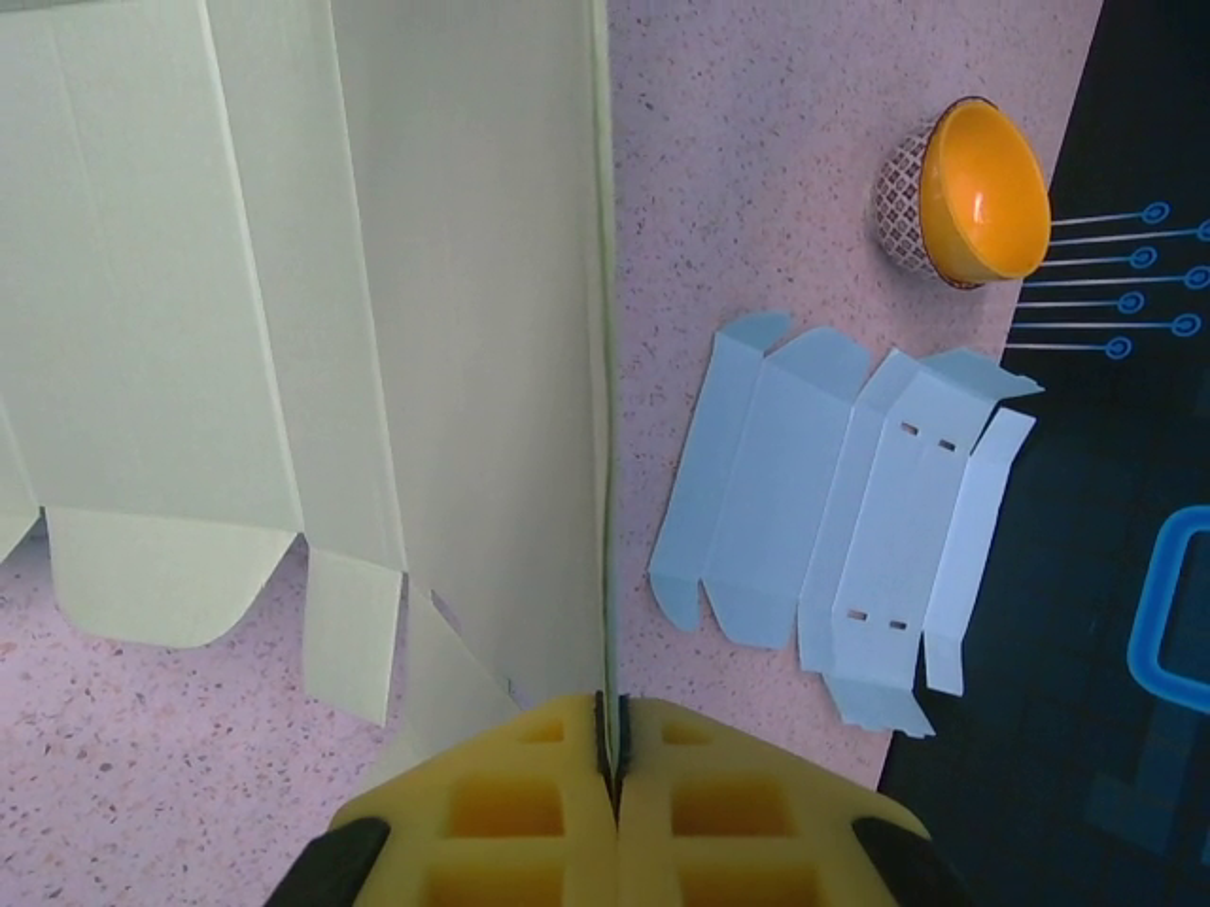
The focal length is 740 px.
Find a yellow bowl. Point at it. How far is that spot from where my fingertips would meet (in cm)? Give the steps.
Where the fingertips would meet: pixel (618, 736), depth ≈ 9.3 cm
Yellow bowl: pixel (985, 206), depth ≈ 49.1 cm
Forward = object depth - fingertip depth = 49.1 - 9.3 = 39.8 cm
Right of the fingertips ≈ 25.2 cm
Down from the fingertips ≈ -20.5 cm
Distance = √(forward² + right² + down²) = √(39.8² + 25.2² + (-20.5)²) = 51.4 cm
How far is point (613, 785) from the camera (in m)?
0.068
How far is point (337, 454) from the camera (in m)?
0.211
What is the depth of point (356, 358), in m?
0.197
